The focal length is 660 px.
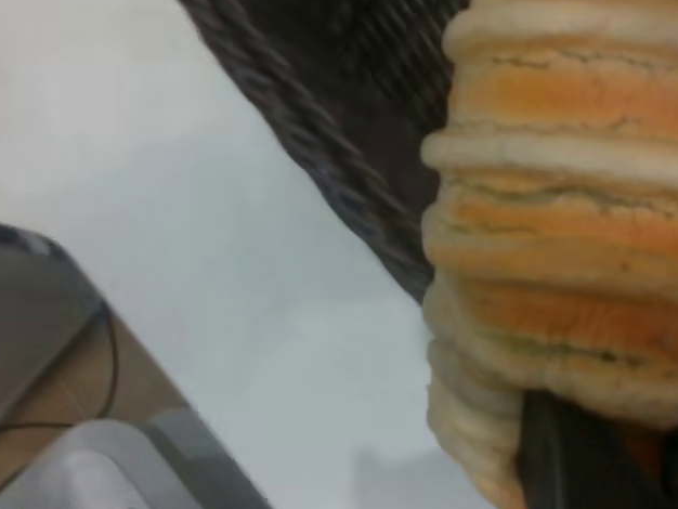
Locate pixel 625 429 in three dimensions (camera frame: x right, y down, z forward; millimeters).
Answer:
(46, 28, 108)

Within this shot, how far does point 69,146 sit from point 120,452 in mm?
391

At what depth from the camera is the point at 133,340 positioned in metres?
0.289

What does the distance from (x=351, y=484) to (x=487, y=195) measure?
0.183 m

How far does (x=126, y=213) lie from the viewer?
0.298 m

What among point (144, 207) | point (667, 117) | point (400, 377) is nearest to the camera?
point (667, 117)

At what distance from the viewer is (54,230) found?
303 millimetres

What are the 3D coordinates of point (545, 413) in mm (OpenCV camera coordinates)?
(34, 26, 109)

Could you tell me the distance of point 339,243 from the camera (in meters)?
0.277

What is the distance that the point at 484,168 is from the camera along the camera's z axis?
105 mm

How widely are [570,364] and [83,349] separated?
1183 millimetres

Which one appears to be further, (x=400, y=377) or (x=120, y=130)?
(x=120, y=130)

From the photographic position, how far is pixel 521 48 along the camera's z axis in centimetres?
10.3

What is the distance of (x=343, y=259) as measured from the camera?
27.6 cm

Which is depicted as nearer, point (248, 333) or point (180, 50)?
point (248, 333)

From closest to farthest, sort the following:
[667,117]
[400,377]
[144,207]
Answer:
[667,117] → [400,377] → [144,207]

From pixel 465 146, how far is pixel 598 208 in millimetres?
22

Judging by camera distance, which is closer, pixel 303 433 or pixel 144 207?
pixel 303 433

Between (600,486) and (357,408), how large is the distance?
17.9 centimetres

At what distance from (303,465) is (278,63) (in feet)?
0.525

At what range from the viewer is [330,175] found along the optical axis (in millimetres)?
172

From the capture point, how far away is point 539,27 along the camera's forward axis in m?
0.101

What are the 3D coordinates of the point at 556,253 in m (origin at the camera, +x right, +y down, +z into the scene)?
(0.033, 0.000, 0.102)
